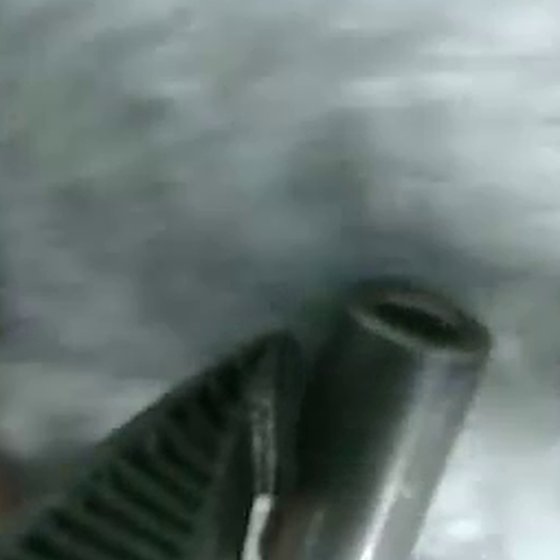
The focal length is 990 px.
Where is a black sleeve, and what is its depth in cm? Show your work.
Location: (376, 444)
Endpoints: (299, 421), (439, 476)
Size in the image = sqrt((439 - 299)**2 + (476 - 421)**2) = 150 px
Actual size ~ 1.7 cm
Distance from the camera = focal length * actual size / size in the image = 990 * 1.7 / 150 = 11.2 cm
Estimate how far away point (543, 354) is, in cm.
12.1
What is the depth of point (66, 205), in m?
0.116
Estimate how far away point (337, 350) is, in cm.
11.4
